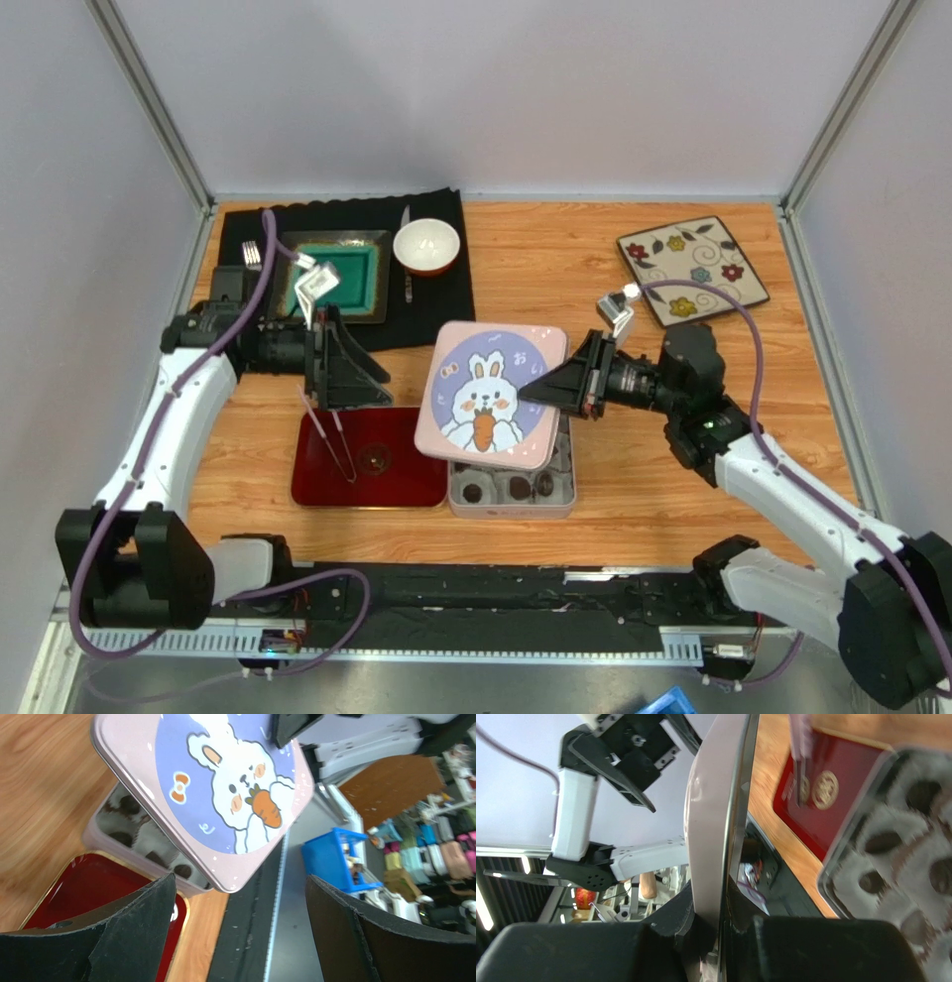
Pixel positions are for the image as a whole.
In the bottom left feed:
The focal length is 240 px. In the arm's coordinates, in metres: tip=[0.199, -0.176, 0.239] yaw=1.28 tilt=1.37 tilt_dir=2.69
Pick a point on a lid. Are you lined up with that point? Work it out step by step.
Lid: at (224, 786)
Where the gripper would land if lowered straight down: (125, 922)
Error right in the picture ≈ 0.006 m
Error up in the picture ≈ 0.097 m
Picture right, in the arm's axes = (cos(yaw), sin(yaw)) = (cos(1.28), sin(1.28)) = (0.287, 0.958)
Picture up, in the arm's axes = (-sin(yaw), cos(yaw)) = (-0.958, 0.287)
Move = error right · picture right + error up · picture up = 0.006 · (0.287, 0.958) + 0.097 · (-0.958, 0.287) = (-0.091, 0.034) m
Target = tip + move = (0.199, -0.176) + (-0.091, 0.034) = (0.108, -0.142) m
Distance to move = √((-0.091)² + 0.034²) = 0.097 m
Lined up (within 0.02 m)? 0.097 ≥ 0.02, so no
